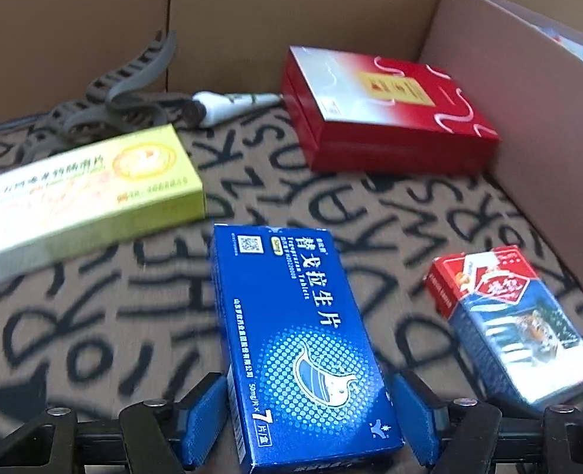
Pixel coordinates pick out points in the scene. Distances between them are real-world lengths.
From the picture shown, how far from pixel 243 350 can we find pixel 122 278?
0.283ft

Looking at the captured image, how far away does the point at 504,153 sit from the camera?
0.296 m

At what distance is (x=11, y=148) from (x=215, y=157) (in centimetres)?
15.7

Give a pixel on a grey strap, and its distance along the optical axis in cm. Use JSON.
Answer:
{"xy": [113, 91], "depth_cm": 24.2}

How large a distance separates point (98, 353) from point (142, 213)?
7.3 cm

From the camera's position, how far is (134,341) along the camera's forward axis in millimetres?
173

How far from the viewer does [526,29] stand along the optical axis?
0.254 metres

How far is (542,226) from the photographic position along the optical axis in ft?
0.875

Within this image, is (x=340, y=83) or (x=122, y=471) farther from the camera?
(x=340, y=83)

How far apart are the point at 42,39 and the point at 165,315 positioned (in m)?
0.239

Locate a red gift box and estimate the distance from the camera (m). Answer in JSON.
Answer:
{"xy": [385, 115], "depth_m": 0.267}

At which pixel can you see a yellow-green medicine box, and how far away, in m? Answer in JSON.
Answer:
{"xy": [90, 186], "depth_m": 0.210}

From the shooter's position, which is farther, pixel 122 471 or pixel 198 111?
pixel 198 111

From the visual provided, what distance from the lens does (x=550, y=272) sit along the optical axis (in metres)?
0.245

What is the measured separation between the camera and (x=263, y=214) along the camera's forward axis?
0.243m

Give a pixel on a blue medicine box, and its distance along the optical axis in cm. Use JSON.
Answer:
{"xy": [299, 334], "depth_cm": 14.9}

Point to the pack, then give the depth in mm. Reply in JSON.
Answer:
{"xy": [515, 322], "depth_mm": 184}

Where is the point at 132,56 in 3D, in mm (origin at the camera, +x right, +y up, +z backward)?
(-123, 142, -308)

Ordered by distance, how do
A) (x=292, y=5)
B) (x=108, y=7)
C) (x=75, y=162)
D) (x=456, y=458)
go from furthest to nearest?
1. (x=292, y=5)
2. (x=108, y=7)
3. (x=75, y=162)
4. (x=456, y=458)

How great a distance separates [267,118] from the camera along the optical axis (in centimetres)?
31.1

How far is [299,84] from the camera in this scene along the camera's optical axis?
0.290 m

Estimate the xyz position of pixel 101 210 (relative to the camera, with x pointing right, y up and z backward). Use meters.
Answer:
(-0.091, 0.014, -0.200)
